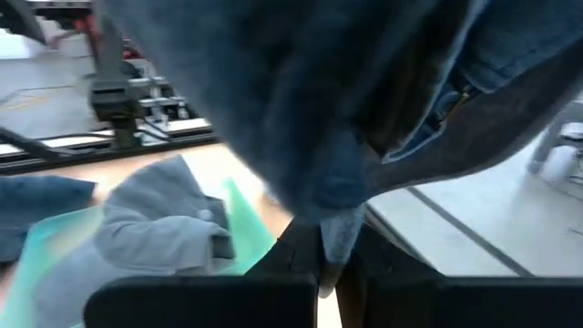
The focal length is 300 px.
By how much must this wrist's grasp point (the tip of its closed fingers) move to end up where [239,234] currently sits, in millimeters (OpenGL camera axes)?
(-81, -71, -276)

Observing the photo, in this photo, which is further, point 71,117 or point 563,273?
point 71,117

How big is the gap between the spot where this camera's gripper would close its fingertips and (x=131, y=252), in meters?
0.25

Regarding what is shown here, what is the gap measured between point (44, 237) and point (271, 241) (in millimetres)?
287

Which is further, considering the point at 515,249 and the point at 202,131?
the point at 515,249

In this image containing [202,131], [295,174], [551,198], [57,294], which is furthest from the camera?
[551,198]

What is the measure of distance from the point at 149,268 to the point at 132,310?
28.6 centimetres

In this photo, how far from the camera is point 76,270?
29.8 centimetres

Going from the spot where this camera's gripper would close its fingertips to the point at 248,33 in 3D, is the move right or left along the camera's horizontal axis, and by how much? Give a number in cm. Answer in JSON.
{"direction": "left", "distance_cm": 1.9}

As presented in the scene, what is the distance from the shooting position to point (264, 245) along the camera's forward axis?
0.34 metres

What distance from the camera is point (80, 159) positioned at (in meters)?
0.63

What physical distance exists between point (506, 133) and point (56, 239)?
47.5 centimetres

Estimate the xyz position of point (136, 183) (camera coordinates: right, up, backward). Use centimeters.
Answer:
(-19.5, -2.2, -36.4)

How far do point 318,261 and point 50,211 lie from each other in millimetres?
536

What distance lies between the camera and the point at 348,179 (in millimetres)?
63

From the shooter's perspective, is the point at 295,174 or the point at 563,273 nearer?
the point at 295,174

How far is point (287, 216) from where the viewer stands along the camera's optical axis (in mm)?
483

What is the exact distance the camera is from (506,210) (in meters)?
1.89

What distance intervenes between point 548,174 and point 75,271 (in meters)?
2.94

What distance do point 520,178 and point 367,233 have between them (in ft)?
9.15

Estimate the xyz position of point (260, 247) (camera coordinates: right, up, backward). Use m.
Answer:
(-0.037, -0.093, -0.336)

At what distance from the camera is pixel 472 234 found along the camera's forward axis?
170.0 cm

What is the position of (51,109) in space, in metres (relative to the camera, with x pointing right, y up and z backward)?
(-2.745, 0.640, -3.308)

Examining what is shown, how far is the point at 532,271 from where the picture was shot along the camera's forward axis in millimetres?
1451

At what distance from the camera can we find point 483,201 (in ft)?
6.47

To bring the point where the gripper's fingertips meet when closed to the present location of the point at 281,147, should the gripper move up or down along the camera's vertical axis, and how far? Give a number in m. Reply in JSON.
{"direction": "up", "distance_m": 0.022}

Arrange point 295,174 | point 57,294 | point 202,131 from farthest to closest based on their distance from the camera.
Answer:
point 202,131 → point 57,294 → point 295,174
